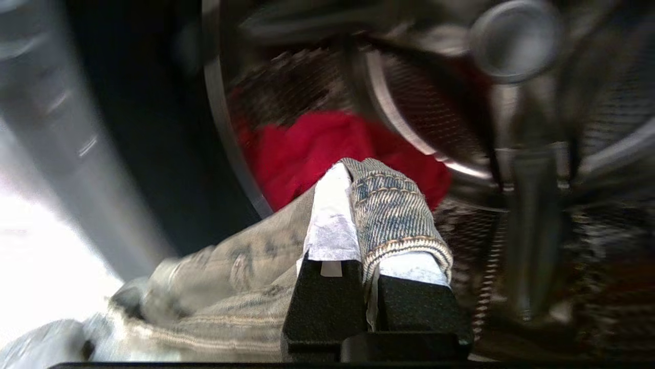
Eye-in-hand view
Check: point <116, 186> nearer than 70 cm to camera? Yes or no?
Yes
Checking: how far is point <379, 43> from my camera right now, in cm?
56
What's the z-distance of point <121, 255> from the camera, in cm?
31
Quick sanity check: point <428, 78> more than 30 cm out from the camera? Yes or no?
Yes
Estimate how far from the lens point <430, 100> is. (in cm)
60
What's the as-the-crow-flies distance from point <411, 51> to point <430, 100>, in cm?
9
